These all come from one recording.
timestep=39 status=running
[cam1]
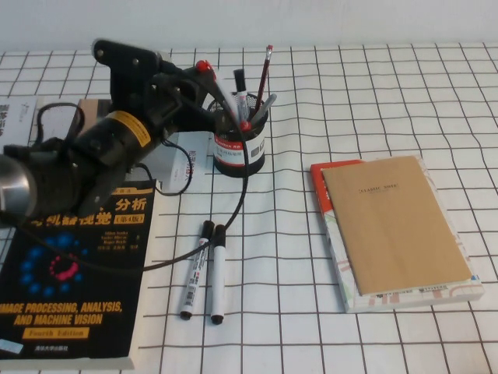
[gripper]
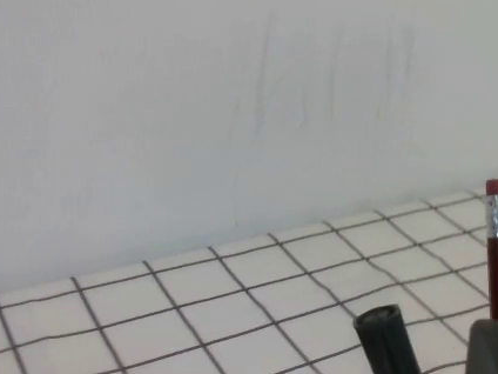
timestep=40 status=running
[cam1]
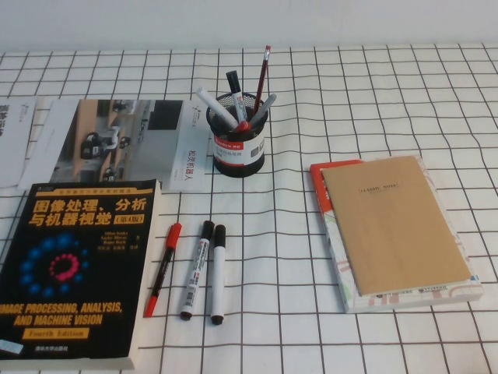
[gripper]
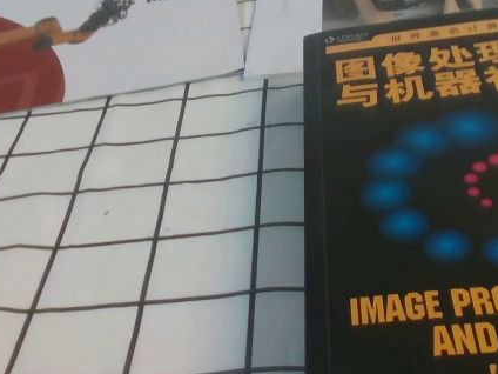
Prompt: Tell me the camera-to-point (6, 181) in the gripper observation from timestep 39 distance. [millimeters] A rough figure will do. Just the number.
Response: 415

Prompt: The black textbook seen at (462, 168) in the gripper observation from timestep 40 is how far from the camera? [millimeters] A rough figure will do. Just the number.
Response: 285

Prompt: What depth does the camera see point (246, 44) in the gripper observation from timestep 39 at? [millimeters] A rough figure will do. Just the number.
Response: 448

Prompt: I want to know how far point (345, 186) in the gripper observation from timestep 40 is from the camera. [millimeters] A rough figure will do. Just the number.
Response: 290

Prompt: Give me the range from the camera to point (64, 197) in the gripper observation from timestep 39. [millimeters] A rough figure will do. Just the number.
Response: 436

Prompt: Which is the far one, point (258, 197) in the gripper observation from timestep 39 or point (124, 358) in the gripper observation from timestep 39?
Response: point (258, 197) in the gripper observation from timestep 39

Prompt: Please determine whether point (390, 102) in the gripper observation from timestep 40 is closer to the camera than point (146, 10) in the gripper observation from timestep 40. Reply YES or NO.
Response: YES

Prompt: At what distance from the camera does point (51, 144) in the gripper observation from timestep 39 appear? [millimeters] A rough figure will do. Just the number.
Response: 418

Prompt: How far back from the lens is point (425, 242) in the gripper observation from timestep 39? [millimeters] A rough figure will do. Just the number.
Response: 527

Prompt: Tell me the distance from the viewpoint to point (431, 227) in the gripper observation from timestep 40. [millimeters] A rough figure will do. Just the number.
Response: 263

